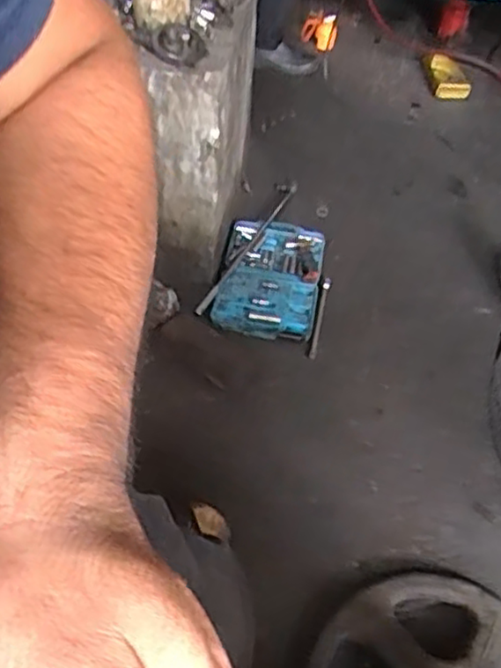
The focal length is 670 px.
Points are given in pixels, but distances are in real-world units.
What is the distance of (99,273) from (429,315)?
1532mm

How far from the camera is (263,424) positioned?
4.945 ft

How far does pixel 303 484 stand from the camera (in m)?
1.425

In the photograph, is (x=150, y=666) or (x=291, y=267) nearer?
(x=150, y=666)

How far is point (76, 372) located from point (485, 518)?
1331mm

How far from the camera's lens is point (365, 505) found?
1.405 metres

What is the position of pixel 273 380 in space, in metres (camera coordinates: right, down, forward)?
(0.053, 0.110, 1.575)

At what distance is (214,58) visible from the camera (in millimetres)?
1399

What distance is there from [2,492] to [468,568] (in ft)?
4.237

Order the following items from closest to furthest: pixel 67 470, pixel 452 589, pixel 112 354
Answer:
pixel 67 470
pixel 112 354
pixel 452 589

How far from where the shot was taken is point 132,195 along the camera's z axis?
0.283 meters

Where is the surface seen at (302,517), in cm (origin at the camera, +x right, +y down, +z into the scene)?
(10.6, 37.7, 137.1)

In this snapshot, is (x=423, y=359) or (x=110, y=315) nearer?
(x=110, y=315)

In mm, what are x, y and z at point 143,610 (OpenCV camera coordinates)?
(-28, 71, 172)

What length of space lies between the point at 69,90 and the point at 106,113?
0.71 inches

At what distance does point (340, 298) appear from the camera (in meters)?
1.926

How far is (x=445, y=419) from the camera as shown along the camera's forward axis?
150.9 cm

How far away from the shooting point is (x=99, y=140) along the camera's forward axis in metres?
0.277

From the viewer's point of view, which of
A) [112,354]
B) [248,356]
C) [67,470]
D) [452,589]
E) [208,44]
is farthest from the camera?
[248,356]

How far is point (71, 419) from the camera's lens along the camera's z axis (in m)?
0.214

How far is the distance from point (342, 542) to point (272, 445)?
10.18 inches

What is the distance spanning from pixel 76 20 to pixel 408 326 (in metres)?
1.482

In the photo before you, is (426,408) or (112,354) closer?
(112,354)
